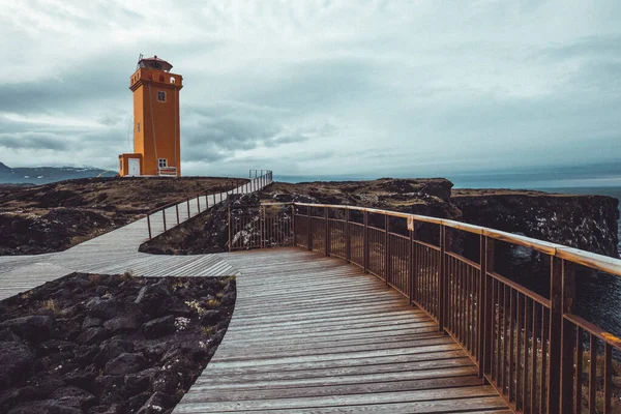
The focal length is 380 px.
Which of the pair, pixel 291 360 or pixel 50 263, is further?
pixel 50 263

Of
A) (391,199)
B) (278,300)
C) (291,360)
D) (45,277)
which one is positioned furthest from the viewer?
(391,199)

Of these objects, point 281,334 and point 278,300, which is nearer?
point 281,334

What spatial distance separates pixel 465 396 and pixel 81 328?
503 centimetres

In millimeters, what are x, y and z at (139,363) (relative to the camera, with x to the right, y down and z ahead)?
(-1924, 1761, 4270)

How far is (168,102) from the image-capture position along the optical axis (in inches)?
1722

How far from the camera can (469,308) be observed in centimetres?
367

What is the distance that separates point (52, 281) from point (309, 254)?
5691mm

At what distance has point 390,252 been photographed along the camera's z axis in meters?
6.07

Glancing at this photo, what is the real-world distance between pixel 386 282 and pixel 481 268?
3.19 metres

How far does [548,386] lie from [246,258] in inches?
321

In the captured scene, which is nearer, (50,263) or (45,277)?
(45,277)

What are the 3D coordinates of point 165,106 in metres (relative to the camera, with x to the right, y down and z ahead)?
(-16.64, -11.55, 43.50)

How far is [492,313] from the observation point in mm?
3168

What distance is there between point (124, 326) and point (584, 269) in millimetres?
42877

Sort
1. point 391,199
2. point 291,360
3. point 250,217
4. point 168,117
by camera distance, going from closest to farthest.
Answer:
1. point 291,360
2. point 250,217
3. point 391,199
4. point 168,117

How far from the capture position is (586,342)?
17.5m

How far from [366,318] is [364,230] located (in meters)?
2.42

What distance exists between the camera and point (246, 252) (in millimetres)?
10914

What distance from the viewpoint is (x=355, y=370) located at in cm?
352

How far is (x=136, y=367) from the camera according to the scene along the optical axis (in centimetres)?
419

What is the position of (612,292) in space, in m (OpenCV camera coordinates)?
(24.30, 6.88, 30.61)

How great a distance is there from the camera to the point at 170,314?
5699 mm
